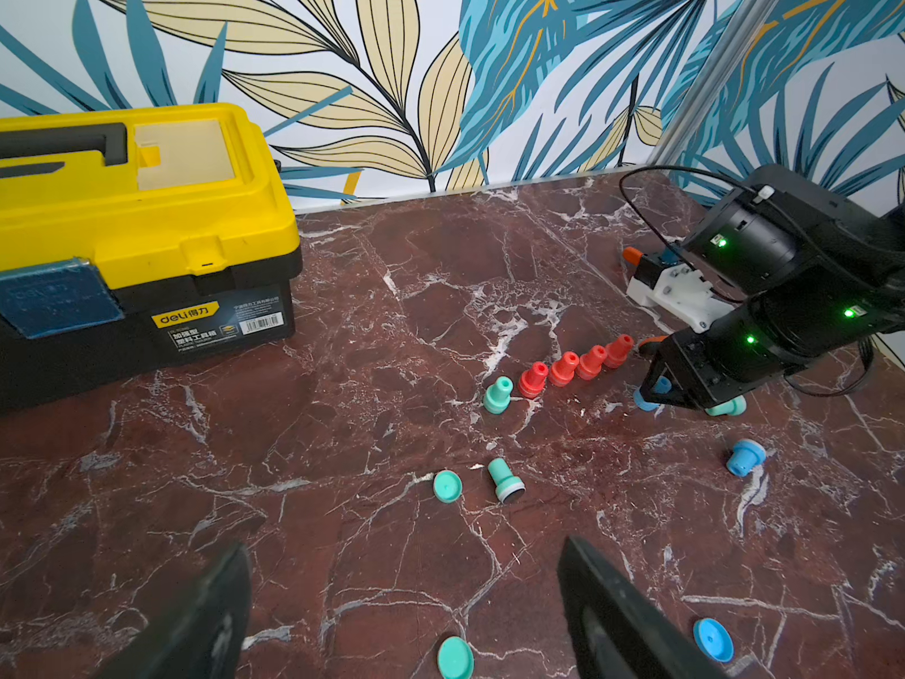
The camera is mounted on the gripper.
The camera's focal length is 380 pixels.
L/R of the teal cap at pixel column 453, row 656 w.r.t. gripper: Right
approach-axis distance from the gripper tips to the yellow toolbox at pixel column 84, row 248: 20.3 centimetres
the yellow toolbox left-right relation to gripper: Left
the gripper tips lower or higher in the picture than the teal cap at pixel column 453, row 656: Higher
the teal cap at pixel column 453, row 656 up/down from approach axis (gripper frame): 24.3 centimetres down
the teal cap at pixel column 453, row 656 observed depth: 28.7 centimetres
